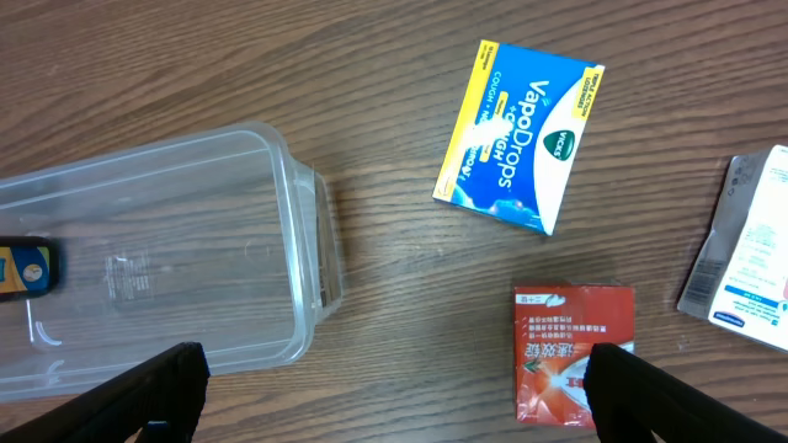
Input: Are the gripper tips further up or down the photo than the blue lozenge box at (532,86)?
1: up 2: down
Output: 2: down
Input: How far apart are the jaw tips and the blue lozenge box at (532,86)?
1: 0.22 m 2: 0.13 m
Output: 1: 0.22 m
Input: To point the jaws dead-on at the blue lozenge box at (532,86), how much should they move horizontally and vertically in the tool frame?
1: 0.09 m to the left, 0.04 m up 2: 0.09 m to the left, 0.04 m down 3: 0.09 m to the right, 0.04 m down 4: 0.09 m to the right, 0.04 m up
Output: 4: 0.09 m to the right, 0.04 m up
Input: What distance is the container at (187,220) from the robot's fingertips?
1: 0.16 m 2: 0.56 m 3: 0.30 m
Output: 3: 0.30 m
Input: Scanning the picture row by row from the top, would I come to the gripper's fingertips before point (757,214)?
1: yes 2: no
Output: 2: no
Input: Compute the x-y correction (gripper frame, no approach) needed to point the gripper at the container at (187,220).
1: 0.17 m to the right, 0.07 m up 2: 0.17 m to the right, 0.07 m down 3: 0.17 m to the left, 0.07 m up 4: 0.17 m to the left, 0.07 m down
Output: 4: 0.17 m to the left, 0.07 m down
